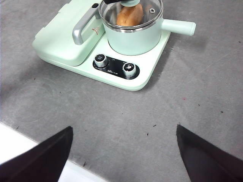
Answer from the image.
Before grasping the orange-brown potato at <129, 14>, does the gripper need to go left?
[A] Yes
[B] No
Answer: B
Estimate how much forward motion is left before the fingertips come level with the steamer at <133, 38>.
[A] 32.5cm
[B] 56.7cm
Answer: A
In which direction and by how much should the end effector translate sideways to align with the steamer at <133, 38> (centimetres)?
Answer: 2.0cm to the right
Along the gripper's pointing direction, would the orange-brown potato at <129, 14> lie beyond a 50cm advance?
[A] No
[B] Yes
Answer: A
